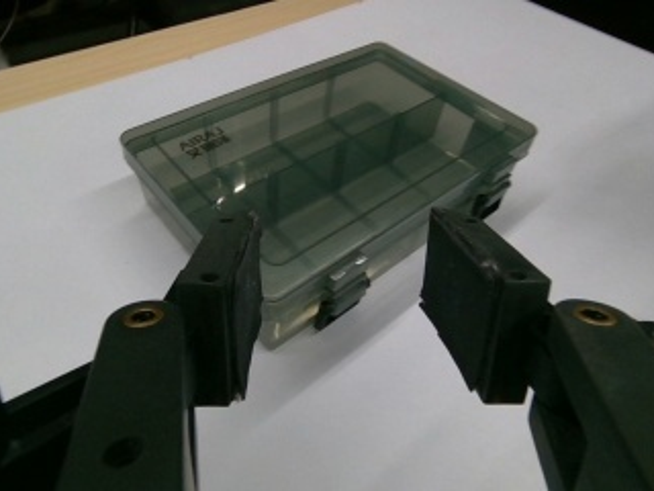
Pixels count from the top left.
Depth of pixel [62, 107] from the viewer (cm)?
~31.4 centimetres

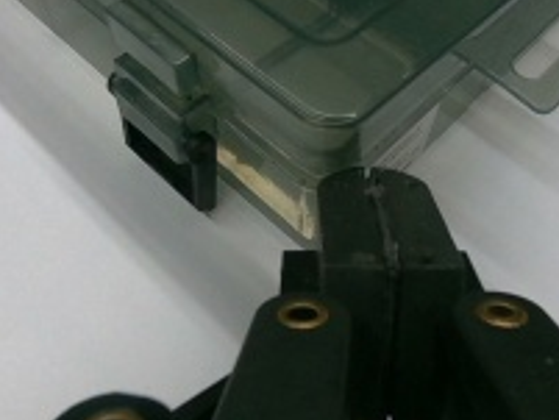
Depth of pixel [79, 329] from the viewer (cm)?
~12.7 centimetres

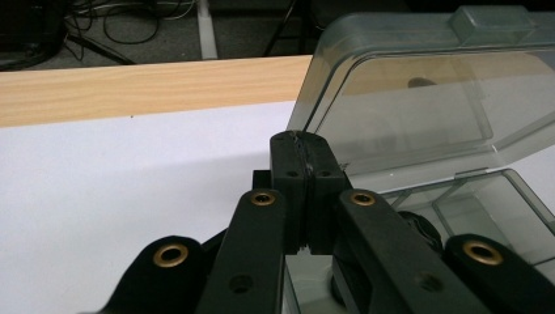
Depth of pixel [46, 191] from the viewer (cm)?
~20.4 centimetres

